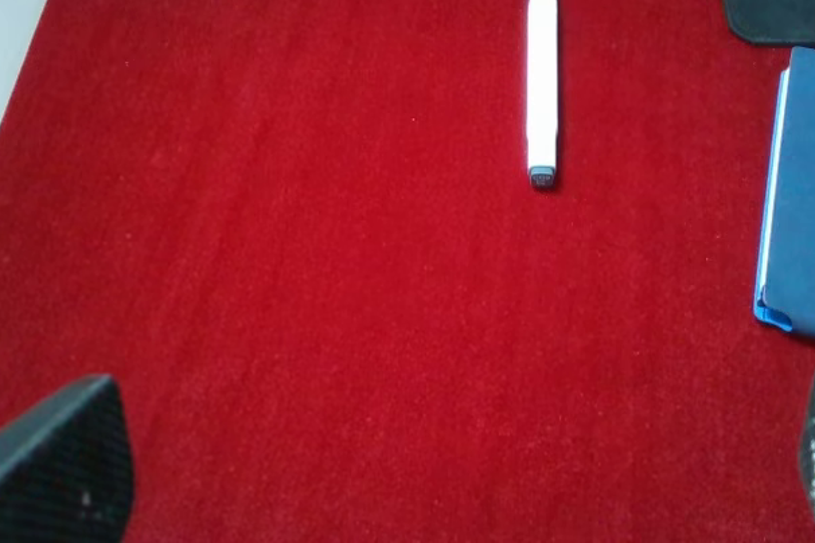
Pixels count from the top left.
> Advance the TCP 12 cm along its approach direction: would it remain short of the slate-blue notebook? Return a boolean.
True
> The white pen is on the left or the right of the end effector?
Right
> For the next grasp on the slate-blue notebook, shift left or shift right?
Right
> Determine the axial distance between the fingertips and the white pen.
30.6 cm
